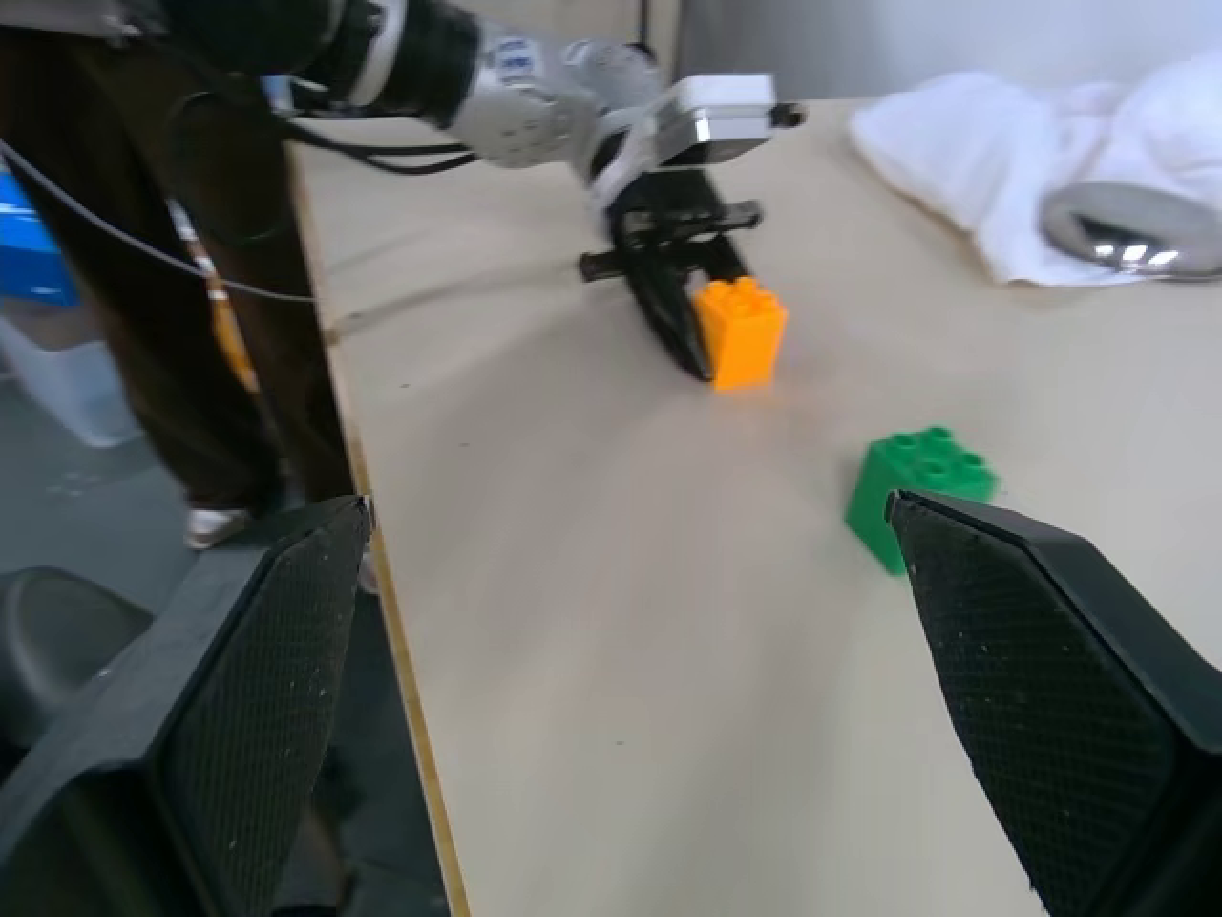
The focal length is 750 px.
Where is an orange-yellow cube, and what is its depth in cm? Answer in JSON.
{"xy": [745, 319], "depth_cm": 33.6}
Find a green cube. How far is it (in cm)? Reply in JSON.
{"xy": [927, 459], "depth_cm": 26.8}
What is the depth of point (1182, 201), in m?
0.552
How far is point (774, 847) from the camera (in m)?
0.188
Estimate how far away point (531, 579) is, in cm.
25.9
